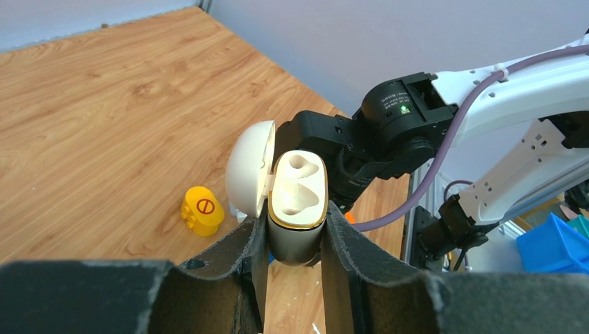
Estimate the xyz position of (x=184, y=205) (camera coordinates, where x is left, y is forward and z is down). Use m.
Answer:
(0.153, 0.398, 0.048)

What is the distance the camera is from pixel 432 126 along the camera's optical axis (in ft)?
0.849

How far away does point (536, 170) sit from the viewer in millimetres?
403

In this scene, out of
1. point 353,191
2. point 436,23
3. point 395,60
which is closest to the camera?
point 353,191

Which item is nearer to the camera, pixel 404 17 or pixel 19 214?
pixel 19 214

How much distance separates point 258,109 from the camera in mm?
637

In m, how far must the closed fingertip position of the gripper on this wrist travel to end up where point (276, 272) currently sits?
0.309

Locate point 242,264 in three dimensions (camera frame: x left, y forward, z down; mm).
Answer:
(15, 76, 24)

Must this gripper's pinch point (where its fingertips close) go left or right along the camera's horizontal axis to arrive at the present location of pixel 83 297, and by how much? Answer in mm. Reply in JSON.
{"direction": "left", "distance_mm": 21}

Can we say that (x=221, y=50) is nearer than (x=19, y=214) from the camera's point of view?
No

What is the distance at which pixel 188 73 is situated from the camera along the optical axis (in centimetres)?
60.0

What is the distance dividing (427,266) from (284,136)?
1.434 feet

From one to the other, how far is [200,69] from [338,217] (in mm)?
596

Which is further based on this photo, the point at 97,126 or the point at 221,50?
the point at 221,50

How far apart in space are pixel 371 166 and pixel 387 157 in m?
0.017

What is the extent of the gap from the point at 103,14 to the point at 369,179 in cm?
59.8

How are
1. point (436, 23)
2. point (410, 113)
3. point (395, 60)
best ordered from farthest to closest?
1. point (395, 60)
2. point (436, 23)
3. point (410, 113)

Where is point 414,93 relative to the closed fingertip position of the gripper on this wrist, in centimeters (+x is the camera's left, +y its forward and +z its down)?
(-10.9, 13.2, -8.9)

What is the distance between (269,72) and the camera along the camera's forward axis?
0.753m

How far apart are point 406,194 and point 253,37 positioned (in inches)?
22.95

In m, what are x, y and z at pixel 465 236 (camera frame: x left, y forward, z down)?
(-0.291, 0.524, 0.117)

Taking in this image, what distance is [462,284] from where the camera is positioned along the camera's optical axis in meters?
0.033

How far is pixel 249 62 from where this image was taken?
73.4 cm

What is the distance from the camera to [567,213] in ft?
11.921

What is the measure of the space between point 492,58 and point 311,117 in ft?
1.983

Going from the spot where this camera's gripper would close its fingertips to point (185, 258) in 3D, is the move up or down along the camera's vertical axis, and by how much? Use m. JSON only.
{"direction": "down", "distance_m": 0.095}

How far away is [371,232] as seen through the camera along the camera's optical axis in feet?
1.876
